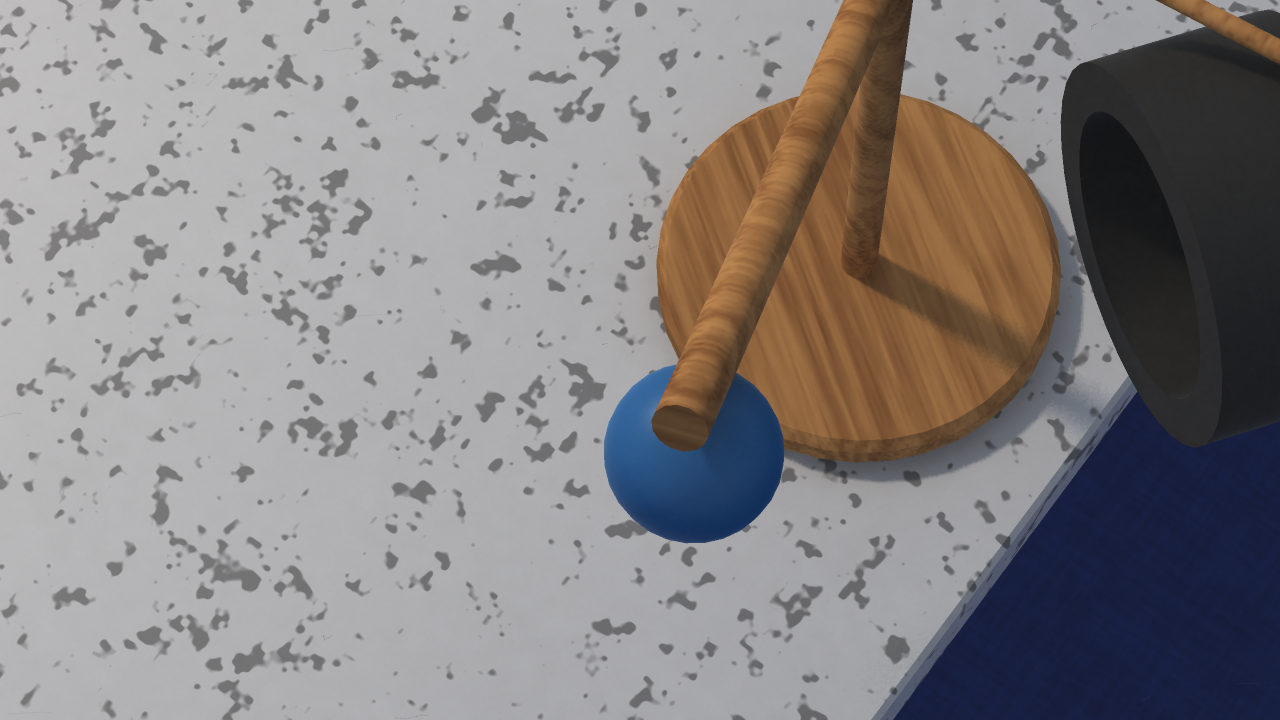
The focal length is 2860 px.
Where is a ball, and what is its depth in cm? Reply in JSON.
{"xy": [699, 477], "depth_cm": 61.2}
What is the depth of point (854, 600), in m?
0.897
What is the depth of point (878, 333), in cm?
91.9
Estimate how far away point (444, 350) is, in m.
0.934
